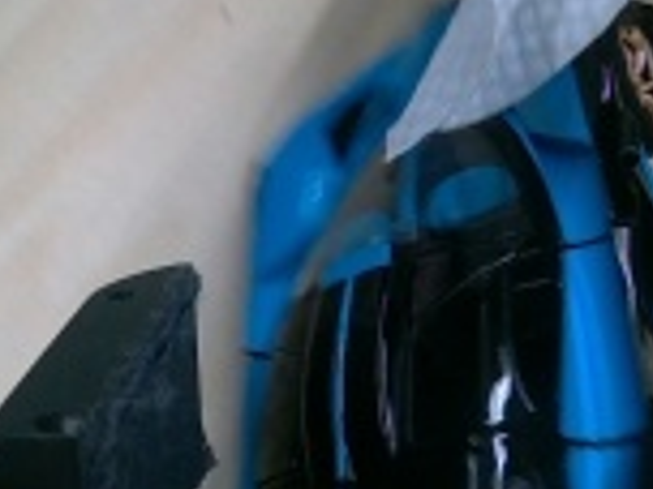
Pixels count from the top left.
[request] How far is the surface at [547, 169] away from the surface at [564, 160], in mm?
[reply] 2
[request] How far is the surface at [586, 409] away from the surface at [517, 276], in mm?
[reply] 15
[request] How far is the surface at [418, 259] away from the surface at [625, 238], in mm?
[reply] 22
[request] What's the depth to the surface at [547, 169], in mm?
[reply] 99
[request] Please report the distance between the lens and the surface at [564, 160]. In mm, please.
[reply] 99
